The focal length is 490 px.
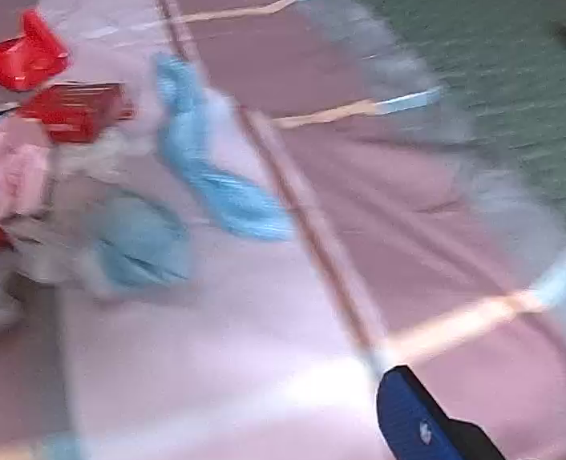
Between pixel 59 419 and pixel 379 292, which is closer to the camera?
pixel 59 419

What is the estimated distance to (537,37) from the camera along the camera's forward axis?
0.575 m

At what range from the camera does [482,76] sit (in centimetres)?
46.7

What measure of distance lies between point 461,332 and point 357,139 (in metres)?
0.160

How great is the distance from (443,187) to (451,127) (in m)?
0.084

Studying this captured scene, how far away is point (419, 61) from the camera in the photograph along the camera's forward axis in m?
0.441

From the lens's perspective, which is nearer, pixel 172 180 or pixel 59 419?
pixel 59 419

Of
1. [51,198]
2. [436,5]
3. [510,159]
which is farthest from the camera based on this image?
[436,5]

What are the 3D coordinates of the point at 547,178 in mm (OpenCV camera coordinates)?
(225, -42, 370)

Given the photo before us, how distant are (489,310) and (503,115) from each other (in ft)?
0.749

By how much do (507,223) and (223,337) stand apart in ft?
0.667

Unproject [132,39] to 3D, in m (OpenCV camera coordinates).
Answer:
(-0.140, -0.187, 0.440)

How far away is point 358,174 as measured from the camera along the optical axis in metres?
0.329

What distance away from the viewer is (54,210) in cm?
28.9

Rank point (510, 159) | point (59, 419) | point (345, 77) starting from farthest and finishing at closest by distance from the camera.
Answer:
point (345, 77) > point (510, 159) > point (59, 419)

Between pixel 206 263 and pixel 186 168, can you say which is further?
pixel 186 168

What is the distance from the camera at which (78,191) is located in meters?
0.302

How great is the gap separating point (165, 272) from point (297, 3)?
1.285 feet

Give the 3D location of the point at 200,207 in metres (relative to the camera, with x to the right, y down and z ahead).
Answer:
(-0.051, -0.014, 0.302)

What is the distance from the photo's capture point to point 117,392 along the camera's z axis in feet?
0.715

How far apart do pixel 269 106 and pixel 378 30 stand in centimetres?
17.4

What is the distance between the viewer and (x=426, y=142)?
0.367 meters

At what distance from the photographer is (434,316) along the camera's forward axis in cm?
26.9
